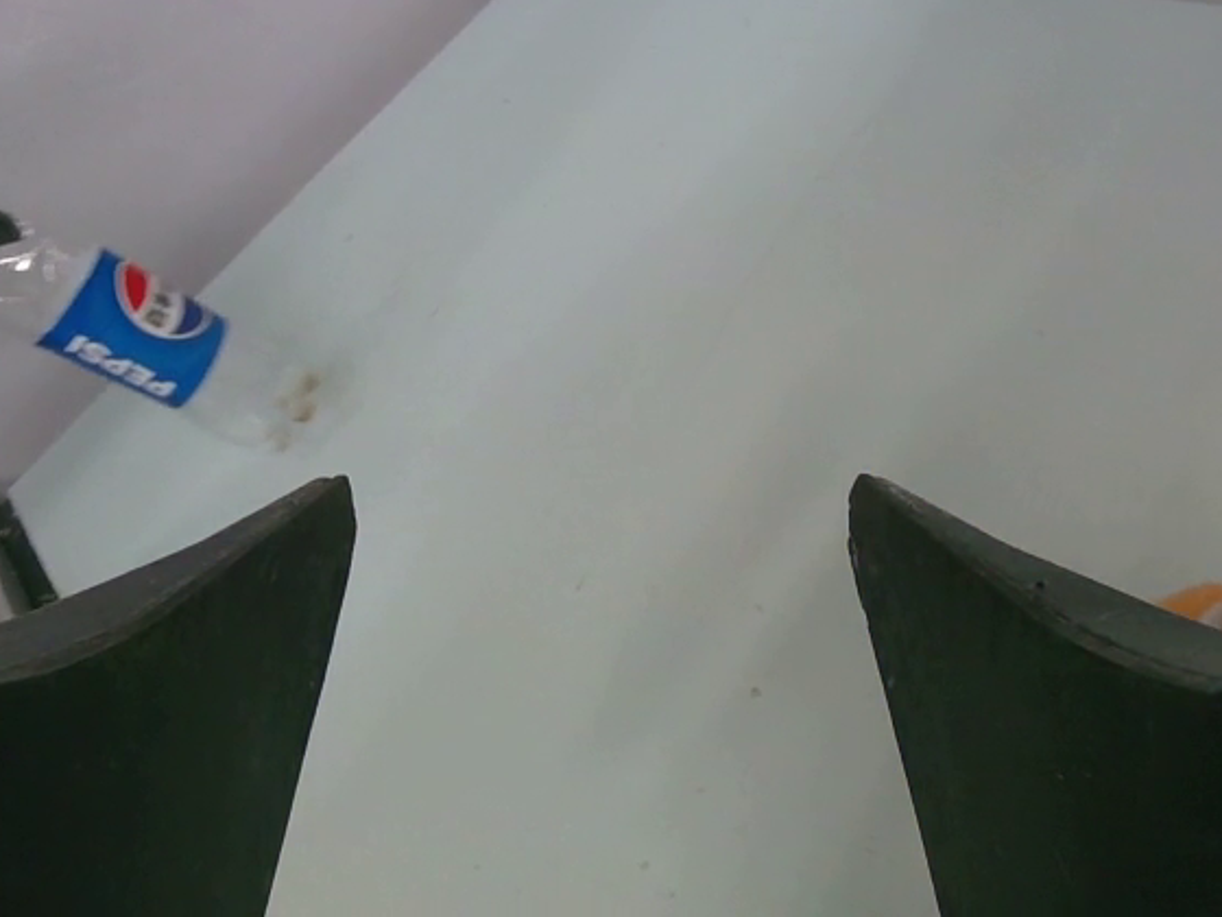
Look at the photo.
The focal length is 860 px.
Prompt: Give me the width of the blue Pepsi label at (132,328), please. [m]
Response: ~0.079 meters

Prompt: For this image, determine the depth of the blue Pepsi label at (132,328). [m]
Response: ~0.467 meters

